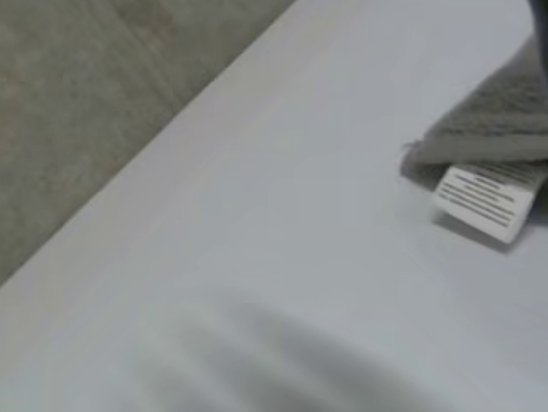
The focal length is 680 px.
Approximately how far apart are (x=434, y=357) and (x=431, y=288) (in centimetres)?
3.8

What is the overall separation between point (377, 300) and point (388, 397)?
0.056 metres

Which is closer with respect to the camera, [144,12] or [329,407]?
[329,407]

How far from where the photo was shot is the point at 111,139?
673mm

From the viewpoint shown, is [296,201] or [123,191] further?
[123,191]

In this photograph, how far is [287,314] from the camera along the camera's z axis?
34.9cm

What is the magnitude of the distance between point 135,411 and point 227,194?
0.594ft

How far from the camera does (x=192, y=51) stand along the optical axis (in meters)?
0.708

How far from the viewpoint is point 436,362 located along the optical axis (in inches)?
10.66

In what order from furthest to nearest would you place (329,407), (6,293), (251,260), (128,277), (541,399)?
(6,293) → (128,277) → (251,260) → (329,407) → (541,399)

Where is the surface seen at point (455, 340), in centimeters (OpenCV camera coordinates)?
(6.8, 5.1, 27.3)

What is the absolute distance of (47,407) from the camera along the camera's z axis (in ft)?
1.368

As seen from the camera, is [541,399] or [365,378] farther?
[365,378]

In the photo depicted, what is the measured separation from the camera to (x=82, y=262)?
1.833 feet

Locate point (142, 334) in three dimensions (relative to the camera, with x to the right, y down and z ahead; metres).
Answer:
(-0.081, 0.079, 0.415)

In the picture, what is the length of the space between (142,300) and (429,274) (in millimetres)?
209

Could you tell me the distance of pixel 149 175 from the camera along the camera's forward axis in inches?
24.34

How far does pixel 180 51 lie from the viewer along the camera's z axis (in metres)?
0.700

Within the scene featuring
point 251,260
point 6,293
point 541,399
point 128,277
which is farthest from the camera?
point 6,293

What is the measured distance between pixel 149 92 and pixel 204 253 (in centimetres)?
29.4

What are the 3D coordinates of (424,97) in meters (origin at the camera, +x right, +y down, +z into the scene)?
(0.092, -0.068, 0.436)

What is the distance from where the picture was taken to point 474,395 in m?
0.249

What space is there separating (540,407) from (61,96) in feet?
1.739
